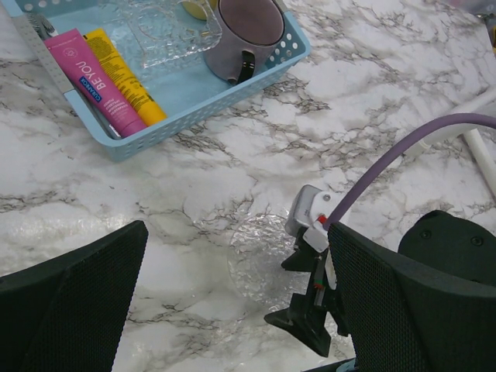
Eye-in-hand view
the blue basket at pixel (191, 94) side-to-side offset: left by 0.07m
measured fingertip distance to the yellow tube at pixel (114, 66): 0.30m
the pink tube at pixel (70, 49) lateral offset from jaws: left by 0.19m
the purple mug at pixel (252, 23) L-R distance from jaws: right by 0.01m
